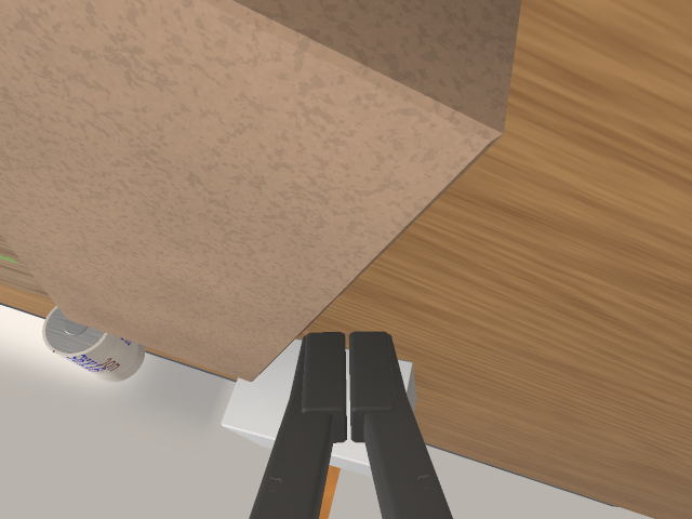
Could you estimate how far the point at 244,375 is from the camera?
7.14 inches

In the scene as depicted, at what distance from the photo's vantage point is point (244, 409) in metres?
0.199

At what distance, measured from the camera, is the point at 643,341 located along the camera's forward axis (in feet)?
0.421

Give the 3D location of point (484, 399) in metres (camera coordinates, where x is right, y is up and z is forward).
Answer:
(0.067, -0.067, 0.220)

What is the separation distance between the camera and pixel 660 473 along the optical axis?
255mm

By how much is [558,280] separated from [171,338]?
12.4 cm

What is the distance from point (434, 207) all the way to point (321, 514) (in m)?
1.422

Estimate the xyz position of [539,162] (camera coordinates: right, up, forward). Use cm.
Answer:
(3.4, 1.7, 8.2)

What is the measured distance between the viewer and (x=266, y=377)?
8.05 inches

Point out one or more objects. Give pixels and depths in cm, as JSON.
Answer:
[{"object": "box", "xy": [234, 154], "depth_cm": 5.7}, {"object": "battery", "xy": [92, 348], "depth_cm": 23.0}]

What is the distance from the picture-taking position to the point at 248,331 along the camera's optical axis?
12.5cm

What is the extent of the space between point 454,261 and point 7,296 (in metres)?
0.314

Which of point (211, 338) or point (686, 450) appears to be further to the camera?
point (686, 450)

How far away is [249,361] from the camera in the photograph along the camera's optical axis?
0.158 metres

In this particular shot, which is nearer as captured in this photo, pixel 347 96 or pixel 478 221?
pixel 347 96

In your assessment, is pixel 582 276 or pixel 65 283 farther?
pixel 65 283

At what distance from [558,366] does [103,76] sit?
0.160 meters

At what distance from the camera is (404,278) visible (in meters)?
0.133
